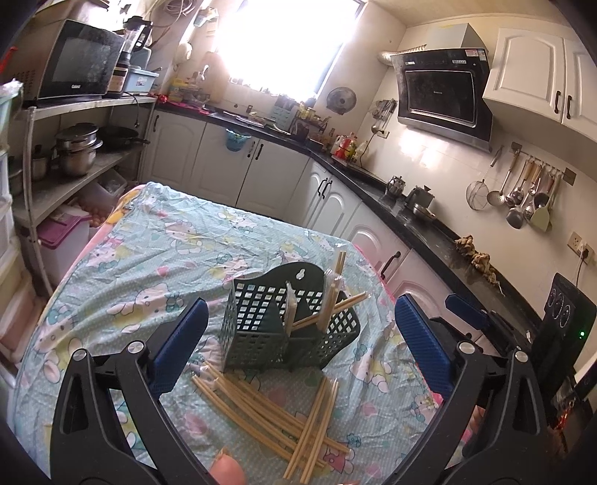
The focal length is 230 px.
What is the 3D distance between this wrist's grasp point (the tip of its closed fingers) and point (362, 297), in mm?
152

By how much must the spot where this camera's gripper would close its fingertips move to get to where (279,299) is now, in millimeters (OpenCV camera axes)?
(-27, 54, 191)

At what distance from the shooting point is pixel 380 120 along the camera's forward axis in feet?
6.199

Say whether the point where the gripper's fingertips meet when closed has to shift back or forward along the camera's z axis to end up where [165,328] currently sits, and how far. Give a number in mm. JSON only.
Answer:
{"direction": "back", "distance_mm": 51}

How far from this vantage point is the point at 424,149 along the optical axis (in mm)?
1376

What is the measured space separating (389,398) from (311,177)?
58.78 inches

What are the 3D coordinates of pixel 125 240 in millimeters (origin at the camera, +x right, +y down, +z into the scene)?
(-359, 5, 382)

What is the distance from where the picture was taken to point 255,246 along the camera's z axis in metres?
0.578

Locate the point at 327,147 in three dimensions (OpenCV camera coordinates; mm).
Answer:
(288, -878, 2097)

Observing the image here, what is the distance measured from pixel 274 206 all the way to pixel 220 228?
1.336 m

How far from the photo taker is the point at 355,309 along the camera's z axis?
1.712 feet

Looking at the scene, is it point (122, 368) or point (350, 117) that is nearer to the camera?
point (122, 368)

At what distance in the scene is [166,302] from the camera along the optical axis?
32.2cm

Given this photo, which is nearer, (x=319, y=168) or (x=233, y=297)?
(x=233, y=297)

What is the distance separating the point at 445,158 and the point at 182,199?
1.469m

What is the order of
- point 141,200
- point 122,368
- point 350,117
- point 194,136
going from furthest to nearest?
point 350,117 > point 194,136 > point 141,200 > point 122,368

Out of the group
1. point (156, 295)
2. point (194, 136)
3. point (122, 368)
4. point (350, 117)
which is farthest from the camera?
point (350, 117)

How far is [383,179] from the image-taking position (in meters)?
1.736

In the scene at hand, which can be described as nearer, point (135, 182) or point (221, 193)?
point (135, 182)

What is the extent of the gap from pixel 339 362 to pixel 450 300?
0.817 feet

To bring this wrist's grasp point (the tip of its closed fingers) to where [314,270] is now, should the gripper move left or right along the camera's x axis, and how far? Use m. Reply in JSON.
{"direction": "right", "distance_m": 0.023}

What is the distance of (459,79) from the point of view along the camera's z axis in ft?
2.713

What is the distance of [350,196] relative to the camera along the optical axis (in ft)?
3.739

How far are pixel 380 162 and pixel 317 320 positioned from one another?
1.830 m

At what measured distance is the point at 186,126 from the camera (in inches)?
53.14

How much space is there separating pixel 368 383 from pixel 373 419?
7.6cm

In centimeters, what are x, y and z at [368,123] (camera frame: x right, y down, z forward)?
(70.6, -115.6, 204.1)
